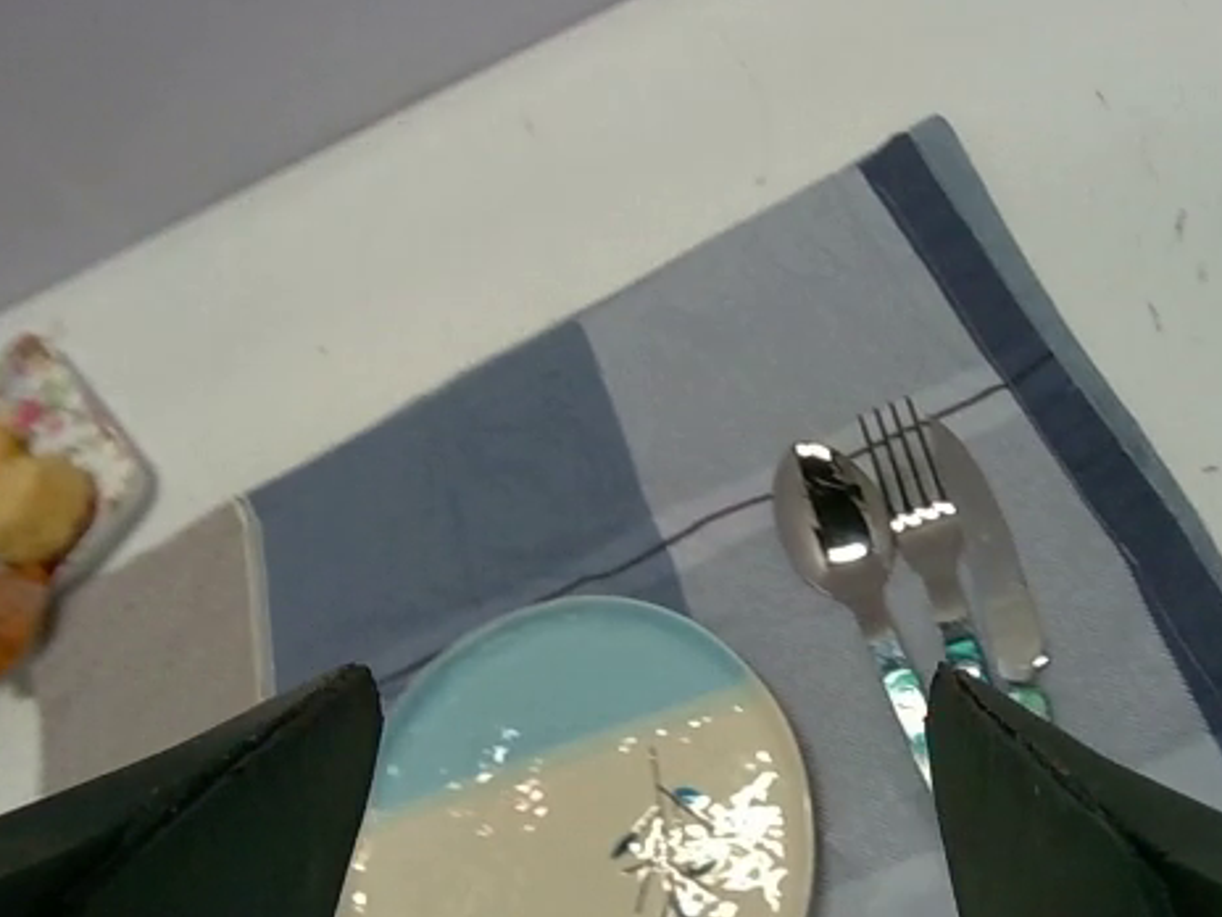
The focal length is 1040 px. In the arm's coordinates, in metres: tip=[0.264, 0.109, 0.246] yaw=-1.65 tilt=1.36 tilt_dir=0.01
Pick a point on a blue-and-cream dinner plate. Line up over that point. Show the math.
Blue-and-cream dinner plate: pixel (567, 868)
Going straight down, the gripper lands at: (956, 909)
Offset right in the picture ≈ -0.145 m
Offset up in the picture ≈ 0.023 m
Picture right, in the arm's axes = (cos(yaw), sin(yaw)) = (cos(-1.65), sin(-1.65)) = (-0.079, -0.997)
Picture up, in the arm's axes = (-sin(yaw), cos(yaw)) = (0.997, -0.079)
Move = offset right × picture right + offset up × picture up = -0.145 × (-0.079, -0.997) + 0.023 × (0.997, -0.079) = (0.034, 0.143) m
Target = tip + move = (0.264, 0.109) + (0.034, 0.143) = (0.298, 0.252) m
Distance to move = √(0.034² + 0.143²) = 0.147 m
Lined up already (within 0.02 m)? 0.147 ≥ 0.02, so no
